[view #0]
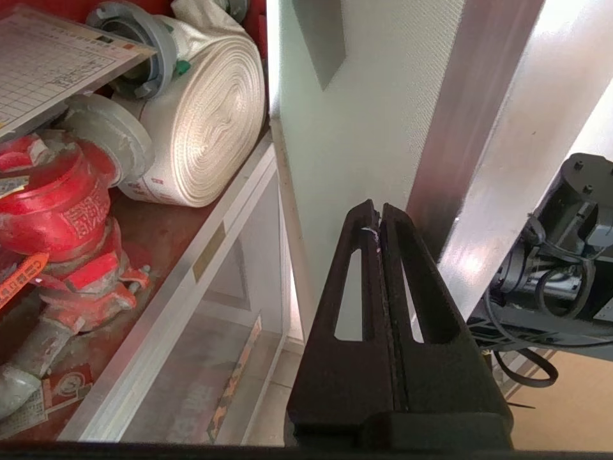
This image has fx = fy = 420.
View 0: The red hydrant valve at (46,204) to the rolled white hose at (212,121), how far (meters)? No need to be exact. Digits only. 0.28
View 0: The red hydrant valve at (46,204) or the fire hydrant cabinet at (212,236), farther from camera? fire hydrant cabinet
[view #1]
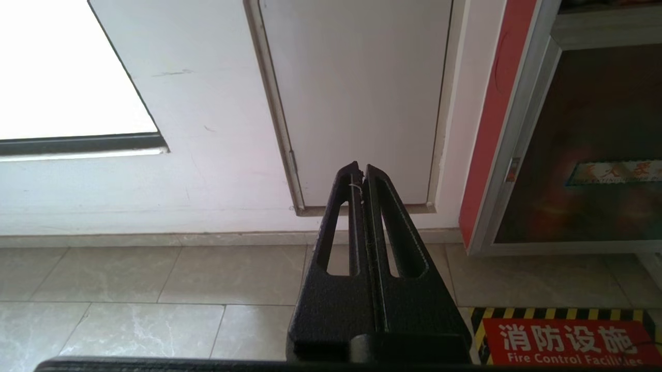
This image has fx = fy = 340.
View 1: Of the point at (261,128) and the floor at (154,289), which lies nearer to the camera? point at (261,128)
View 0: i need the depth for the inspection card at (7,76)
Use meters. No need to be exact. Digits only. 0.35
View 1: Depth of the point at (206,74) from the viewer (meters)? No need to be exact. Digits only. 1.01
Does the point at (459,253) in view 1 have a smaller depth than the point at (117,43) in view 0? no
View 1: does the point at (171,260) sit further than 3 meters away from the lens no
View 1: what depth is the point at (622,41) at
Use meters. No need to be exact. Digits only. 0.71
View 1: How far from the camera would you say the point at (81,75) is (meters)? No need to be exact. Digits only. 1.12
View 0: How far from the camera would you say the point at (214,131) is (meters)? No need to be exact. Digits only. 0.62
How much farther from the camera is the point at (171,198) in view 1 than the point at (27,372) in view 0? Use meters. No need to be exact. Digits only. 0.94
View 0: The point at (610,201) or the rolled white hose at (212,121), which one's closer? point at (610,201)
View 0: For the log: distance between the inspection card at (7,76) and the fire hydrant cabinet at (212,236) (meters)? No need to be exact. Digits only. 0.31
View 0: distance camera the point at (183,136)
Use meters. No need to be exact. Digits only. 0.56
